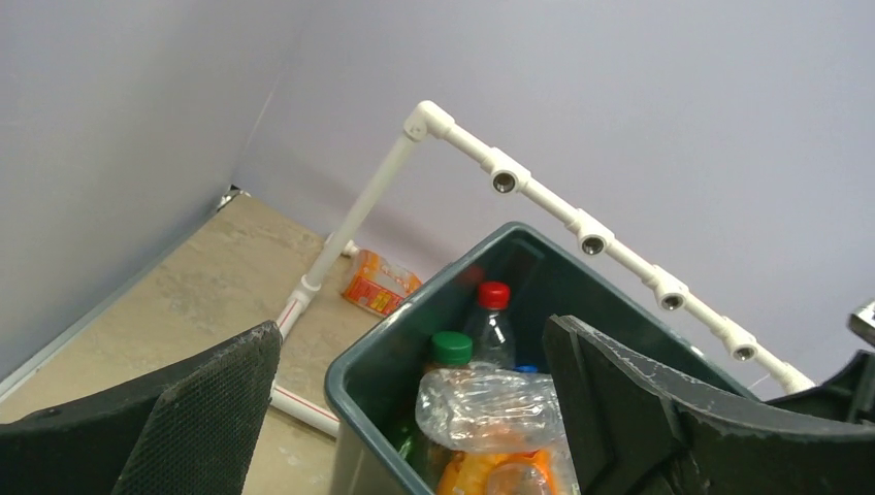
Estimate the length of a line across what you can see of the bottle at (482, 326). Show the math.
True span ~ 4.7 cm
Opposite edges: (464, 328), (509, 324)
Apparent span = sqrt((509 - 464)**2 + (328 - 324)**2) = 45 px
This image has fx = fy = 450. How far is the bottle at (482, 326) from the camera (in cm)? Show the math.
Distance from the camera = focal length * true span / apparent span = 450 * 4.7 / 45 = 47.0 cm
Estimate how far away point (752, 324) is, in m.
0.944
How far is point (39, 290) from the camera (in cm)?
43.6
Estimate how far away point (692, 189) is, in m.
0.803
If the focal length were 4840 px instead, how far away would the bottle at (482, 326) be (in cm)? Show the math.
Distance from the camera = focal length * true span / apparent span = 4840 * 4.7 / 45 = 505.5 cm
